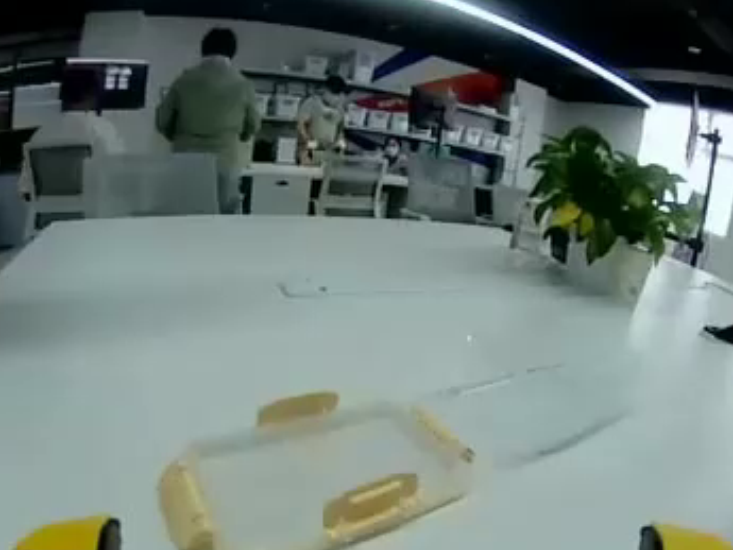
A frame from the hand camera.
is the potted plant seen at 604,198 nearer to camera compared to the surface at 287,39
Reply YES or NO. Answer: YES
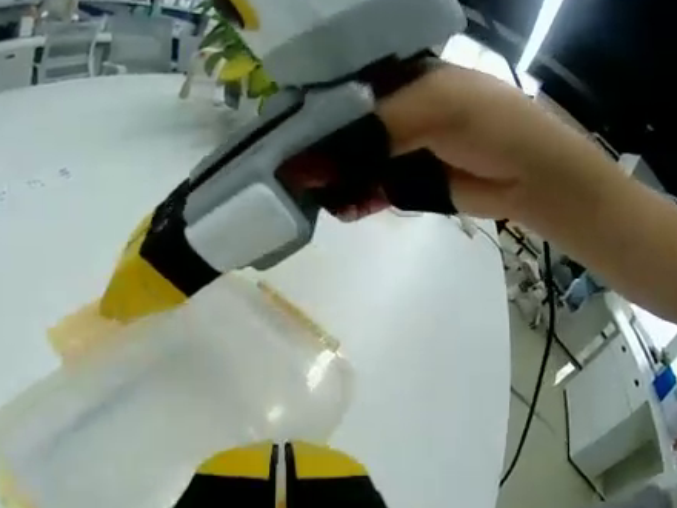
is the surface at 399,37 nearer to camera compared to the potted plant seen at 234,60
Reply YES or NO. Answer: YES
